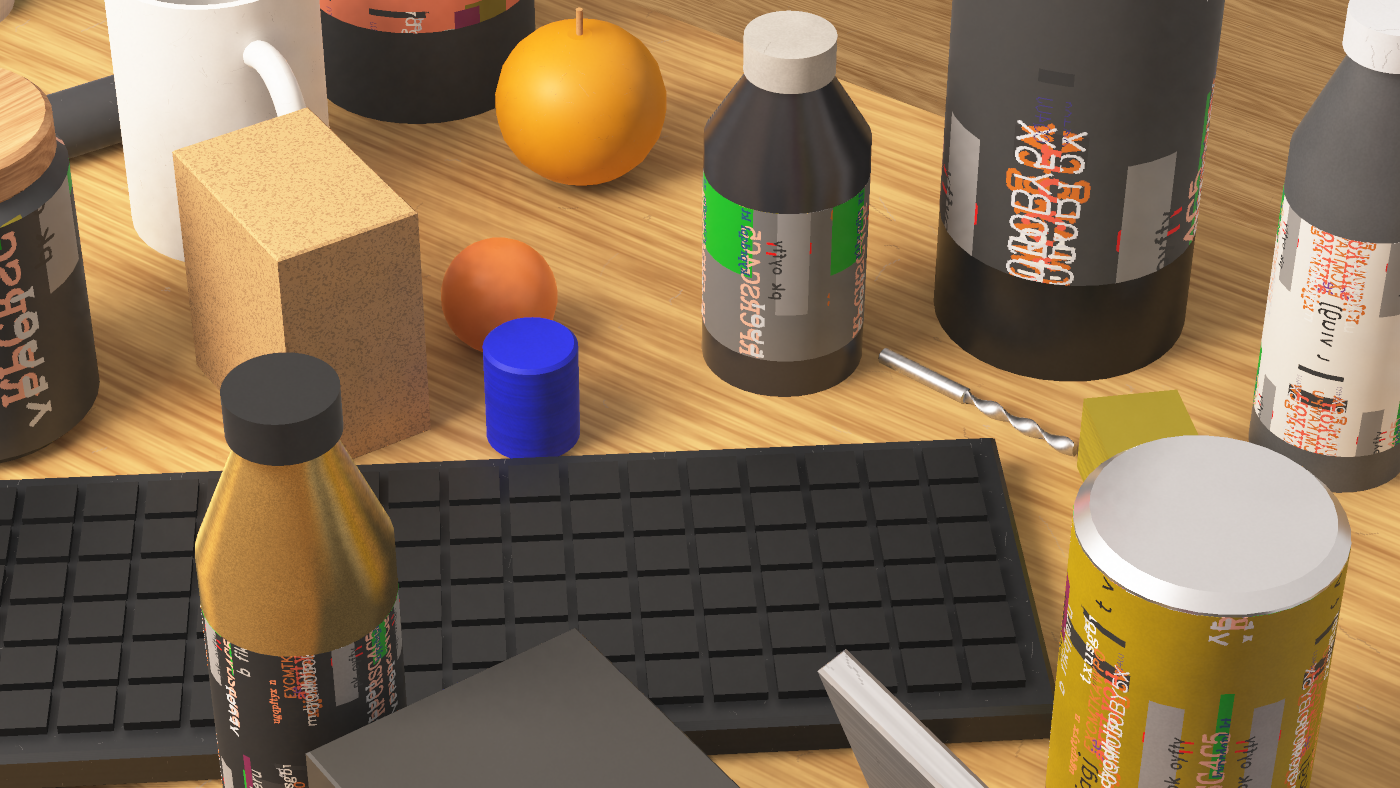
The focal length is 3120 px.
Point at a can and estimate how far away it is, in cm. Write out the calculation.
Pixel: (1197, 619)
Edges: (1063, 605), (1335, 632)
Size in the image = sqrt((1335 - 1063)**2 + (632 - 605)**2) = 273 px
Actual size ~ 7.2 cm
Depth = focal length * actual size / size in the image = 3120 * 7.2 / 273 = 82.3 cm
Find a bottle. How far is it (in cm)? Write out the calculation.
Pixel: (294, 578)
Edges: (279, 353), (310, 750)
Size in the image = sqrt((310 - 279)**2 + (750 - 353)**2) = 398 px
Actual size ~ 10.8 cm
Depth = focal length * actual size / size in the image = 3120 * 10.8 / 398 = 84.7 cm
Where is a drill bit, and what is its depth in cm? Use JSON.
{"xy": [969, 398], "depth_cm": 104.6}
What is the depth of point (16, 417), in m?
1.007
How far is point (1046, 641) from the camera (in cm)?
95.6
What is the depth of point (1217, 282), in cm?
110.8
